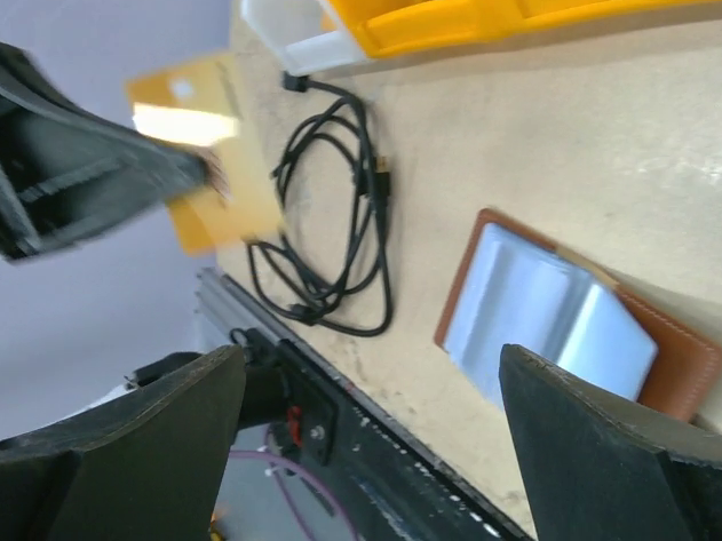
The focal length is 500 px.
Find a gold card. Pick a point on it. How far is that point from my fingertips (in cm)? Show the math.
Where the fingertips would meet: pixel (369, 361), depth ~ 14.8 cm
Gold card: pixel (189, 112), depth ~ 22.8 cm
Forward = object depth - fingertip depth = 22.8 - 14.8 = 8.0 cm
Right of the fingertips ~ -8.4 cm
Down from the fingertips ~ -10.0 cm
Total distance = sqrt(forward**2 + right**2 + down**2) = sqrt(8.0**2 + (-8.4)**2 + (-10.0)**2) = 15.3 cm
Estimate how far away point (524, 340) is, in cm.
28.8
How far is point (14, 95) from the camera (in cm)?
21.0
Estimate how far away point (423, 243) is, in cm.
36.7
